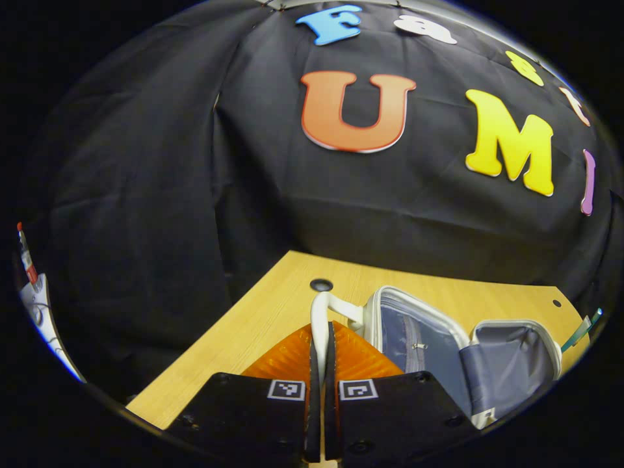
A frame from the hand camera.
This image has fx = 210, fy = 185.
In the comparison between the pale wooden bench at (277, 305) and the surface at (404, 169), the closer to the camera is the pale wooden bench at (277, 305).
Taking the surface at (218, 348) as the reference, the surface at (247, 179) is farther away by 314 mm.
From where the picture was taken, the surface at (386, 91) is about 380 mm away.
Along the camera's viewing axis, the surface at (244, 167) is 537 mm out.
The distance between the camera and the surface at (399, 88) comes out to 364 mm.
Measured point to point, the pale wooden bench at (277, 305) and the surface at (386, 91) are 616 mm apart.
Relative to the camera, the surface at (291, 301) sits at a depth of 369 mm.
